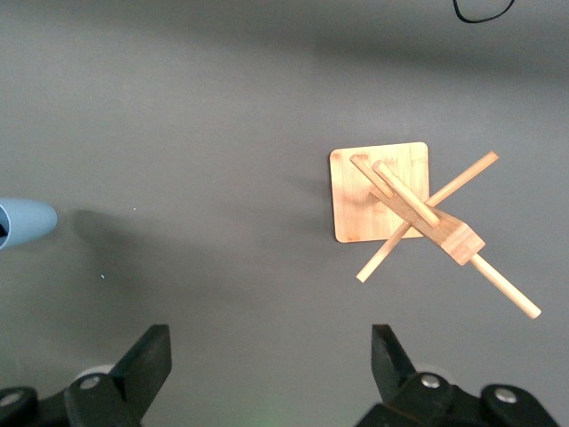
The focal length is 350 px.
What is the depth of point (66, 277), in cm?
65.5
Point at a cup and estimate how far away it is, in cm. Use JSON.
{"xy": [22, 222], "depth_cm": 55.2}
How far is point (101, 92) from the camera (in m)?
0.595
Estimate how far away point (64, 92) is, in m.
0.599
